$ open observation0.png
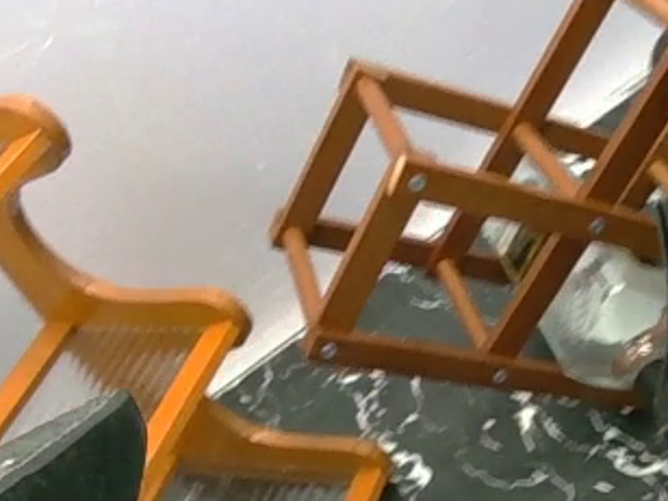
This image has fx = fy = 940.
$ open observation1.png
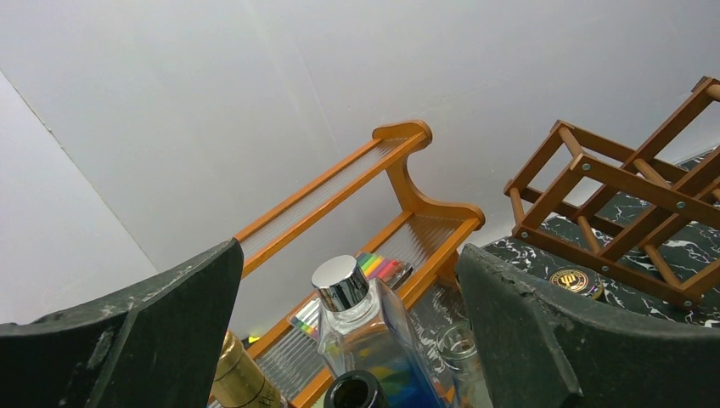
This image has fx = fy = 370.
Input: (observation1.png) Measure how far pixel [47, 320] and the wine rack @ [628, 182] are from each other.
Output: 47.1cm.
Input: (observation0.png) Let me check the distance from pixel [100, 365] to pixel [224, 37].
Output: 25.3cm.
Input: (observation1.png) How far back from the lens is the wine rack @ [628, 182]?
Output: 38.3cm.
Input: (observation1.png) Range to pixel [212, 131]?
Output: 62.2cm.
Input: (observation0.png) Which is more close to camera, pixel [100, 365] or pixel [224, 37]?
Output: Pixel [100, 365].
